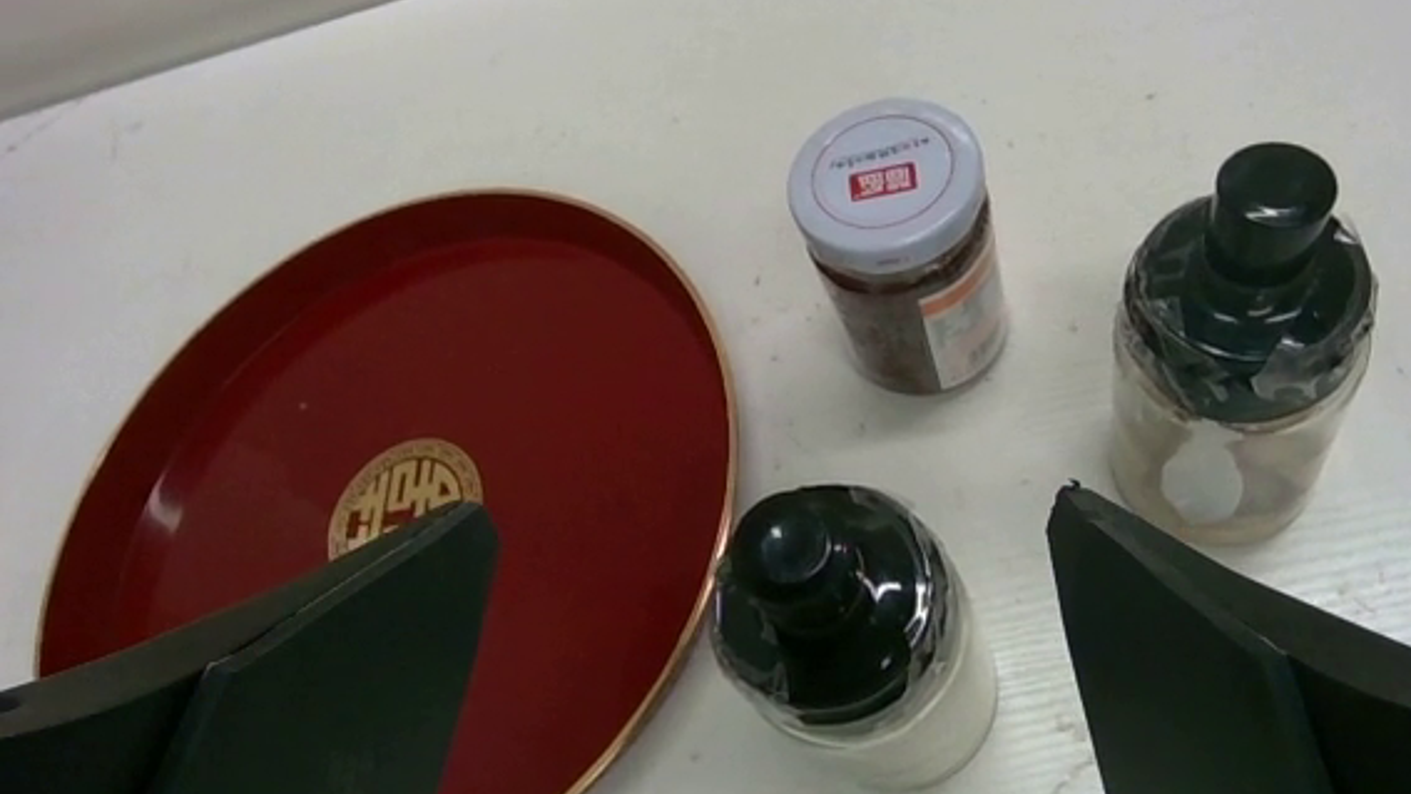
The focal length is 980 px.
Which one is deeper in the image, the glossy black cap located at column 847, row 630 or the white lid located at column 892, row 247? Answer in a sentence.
Checking the white lid located at column 892, row 247 against the glossy black cap located at column 847, row 630, the farther from the camera turns out to be the white lid.
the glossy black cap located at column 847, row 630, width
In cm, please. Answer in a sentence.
The real width of the glossy black cap located at column 847, row 630 is roughly 5.5 centimetres.
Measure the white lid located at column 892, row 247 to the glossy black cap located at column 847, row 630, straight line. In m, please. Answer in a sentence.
The actual distance between the white lid located at column 892, row 247 and the glossy black cap located at column 847, row 630 is close to 0.124 metres.
